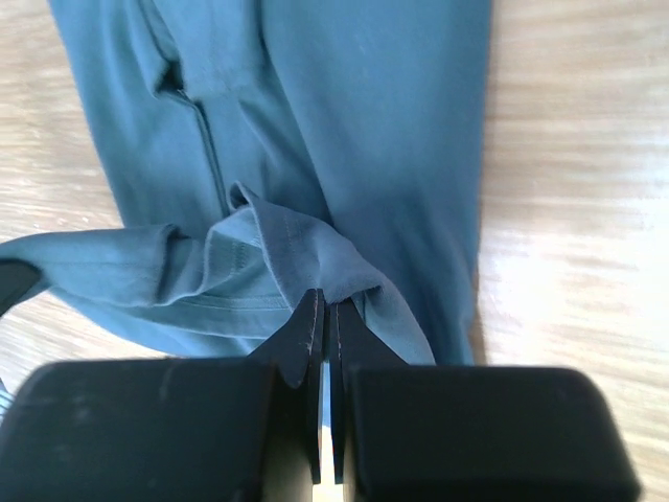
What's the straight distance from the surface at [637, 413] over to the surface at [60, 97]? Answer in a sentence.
It's about 385 mm.
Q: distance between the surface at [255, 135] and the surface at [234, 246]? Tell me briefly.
Approximately 56 mm.
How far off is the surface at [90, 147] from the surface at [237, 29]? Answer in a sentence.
My estimate is 175 mm.
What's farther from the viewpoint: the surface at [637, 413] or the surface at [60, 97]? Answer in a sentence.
My answer is the surface at [60, 97].
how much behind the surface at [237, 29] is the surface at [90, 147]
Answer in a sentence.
The surface at [90, 147] is farther by 114 mm.
